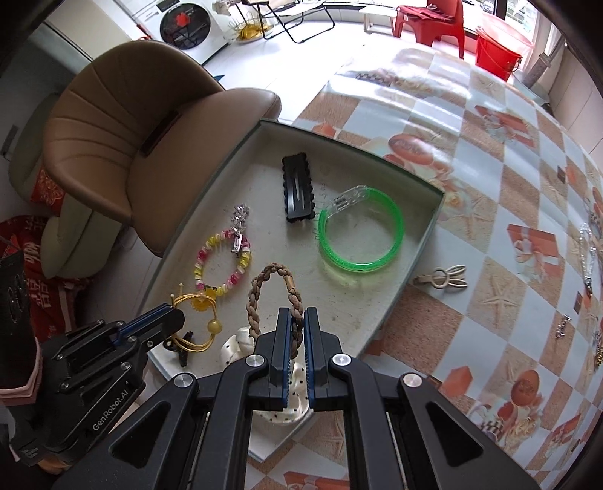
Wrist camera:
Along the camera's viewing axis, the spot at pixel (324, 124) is 24.5cm out.
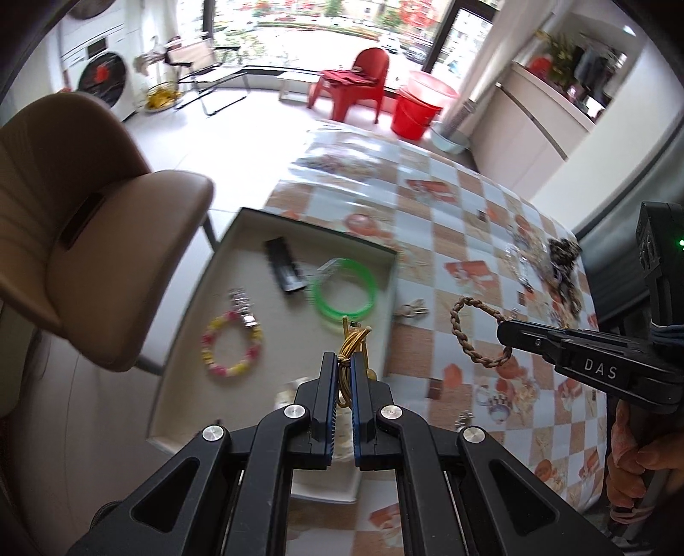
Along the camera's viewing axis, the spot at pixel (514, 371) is 32.2cm out.
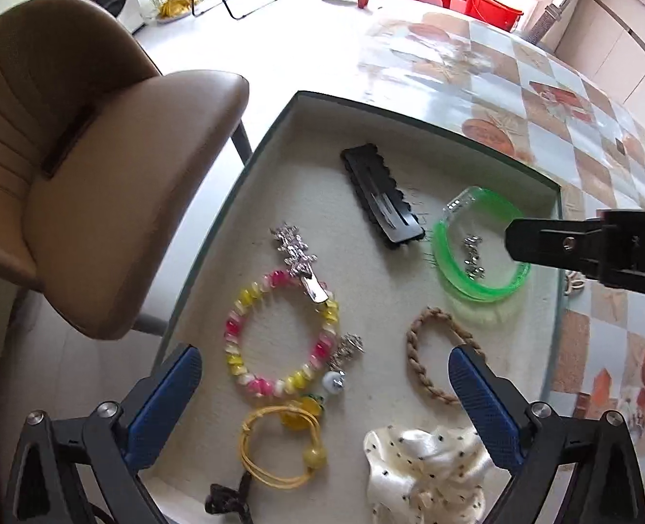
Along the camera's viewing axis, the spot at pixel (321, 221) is 18.8cm out.
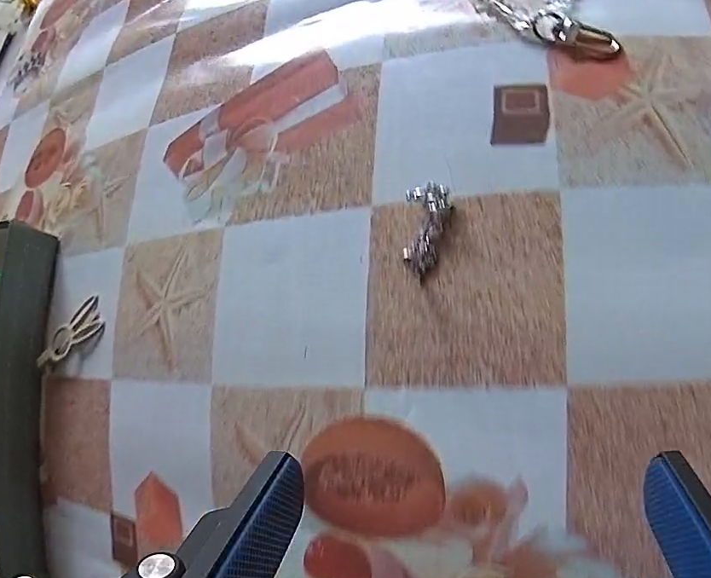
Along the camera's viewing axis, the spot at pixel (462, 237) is 16.9cm out.
